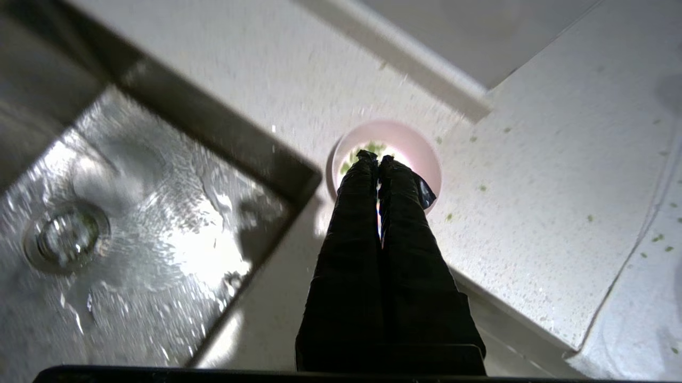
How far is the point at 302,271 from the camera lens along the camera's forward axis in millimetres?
385

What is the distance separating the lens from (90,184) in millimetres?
551

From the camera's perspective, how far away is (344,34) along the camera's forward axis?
0.461m

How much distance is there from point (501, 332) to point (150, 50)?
0.598m

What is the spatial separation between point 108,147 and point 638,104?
864mm

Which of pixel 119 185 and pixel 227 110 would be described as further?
pixel 119 185

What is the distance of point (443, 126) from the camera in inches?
18.48

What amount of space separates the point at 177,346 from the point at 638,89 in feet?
2.775

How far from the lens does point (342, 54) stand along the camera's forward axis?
46.1 cm

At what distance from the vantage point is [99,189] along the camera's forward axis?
21.74 inches

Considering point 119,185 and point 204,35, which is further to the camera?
point 119,185

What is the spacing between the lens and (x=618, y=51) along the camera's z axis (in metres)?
0.583

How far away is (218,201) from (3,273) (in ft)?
1.041

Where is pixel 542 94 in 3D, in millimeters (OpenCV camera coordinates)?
(303, -155, 527)

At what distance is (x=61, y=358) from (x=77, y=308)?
0.071m

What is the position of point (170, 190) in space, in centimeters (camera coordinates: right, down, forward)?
(-28.6, -1.0, 57.2)

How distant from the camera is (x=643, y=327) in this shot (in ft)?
1.469

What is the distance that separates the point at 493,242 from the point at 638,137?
32.0 centimetres

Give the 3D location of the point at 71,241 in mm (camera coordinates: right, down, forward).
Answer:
(-419, 70, 531)

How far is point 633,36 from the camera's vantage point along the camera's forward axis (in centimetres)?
59.9
